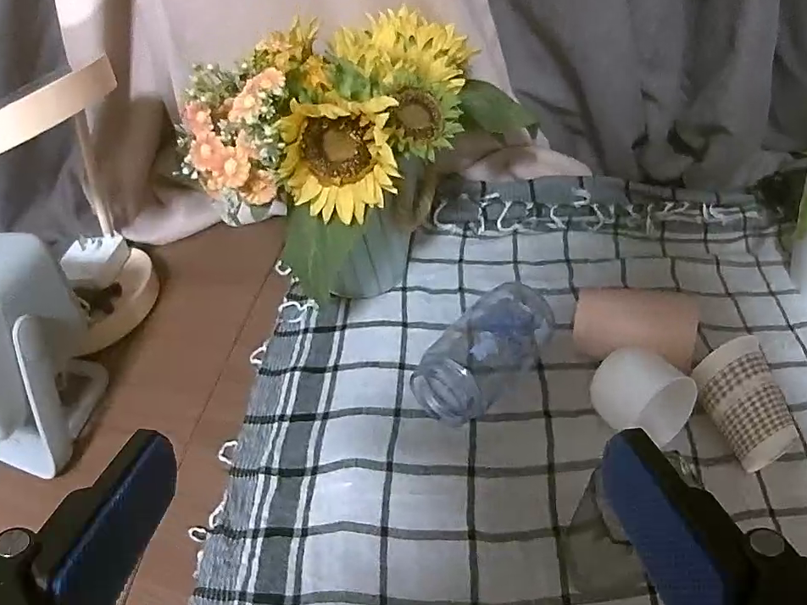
If this photo were flipped horizontally, which side would the cup be on, left or right?
Options: right | left
Answer:
left
If a divider is placed between the cup and the plastic bottle @ (500, 335), on which side of it in the image does the cup end up, right or left?
Options: right | left
Answer:
right
